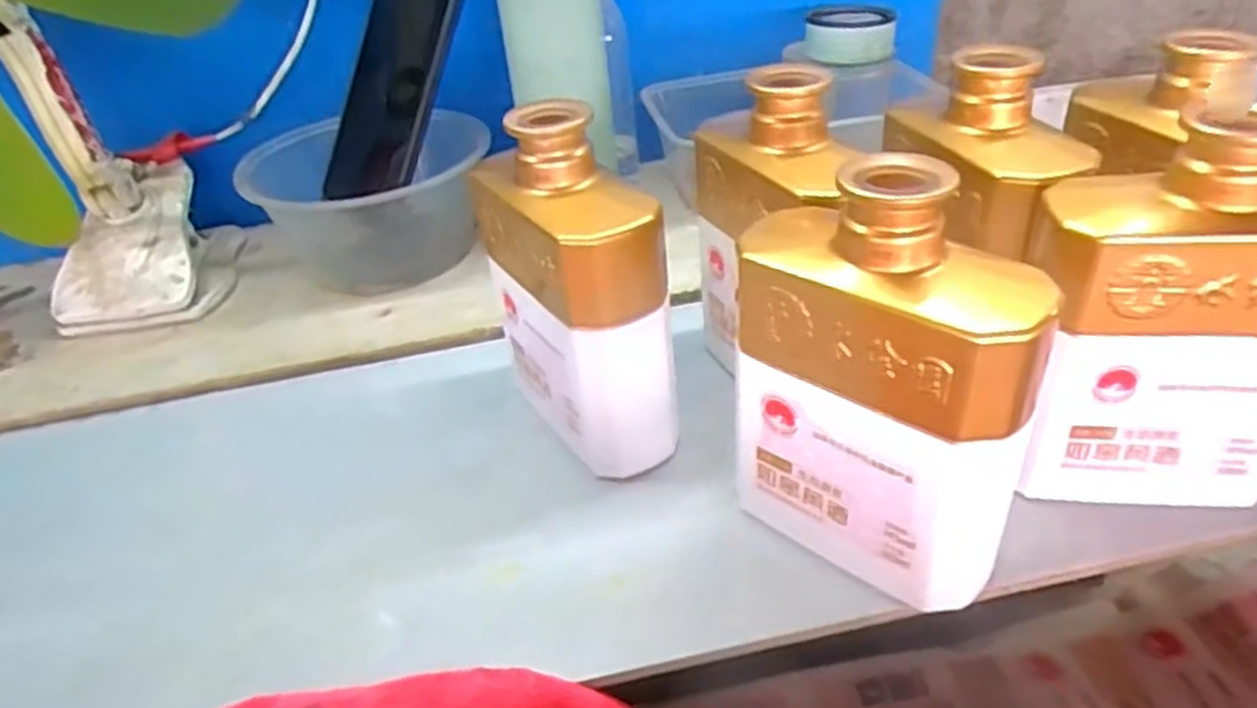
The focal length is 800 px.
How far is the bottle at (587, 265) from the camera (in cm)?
37.3
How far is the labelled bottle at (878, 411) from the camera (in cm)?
30.1
